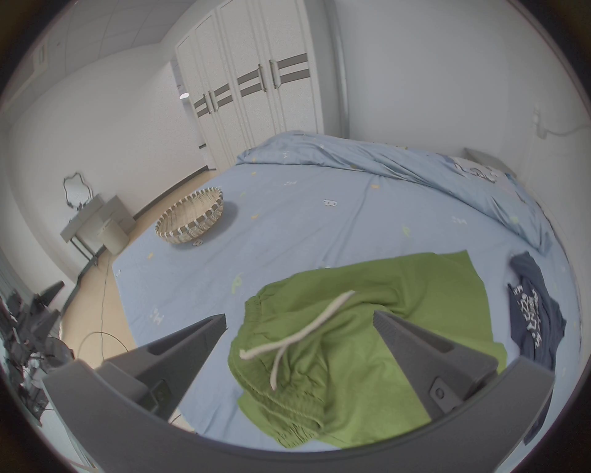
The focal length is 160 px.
(1) Please verify whether the lens is less than 200 cm from pixel column 252, row 105.
A) Yes
B) No
Solution: A)
(2) Please verify whether the lens is less than 83 cm from pixel column 388, row 238.
A) Yes
B) No
Solution: A)
(3) Please verify whether the lens is less than 23 cm from pixel column 201, row 244.
A) Yes
B) No
Solution: B)
(4) Please verify whether the lens is less than 100 cm from pixel column 359, row 200.
A) Yes
B) No
Solution: A)
(5) Please verify whether the lens is less than 90 cm from pixel column 348, row 215.
A) No
B) Yes
Solution: B)
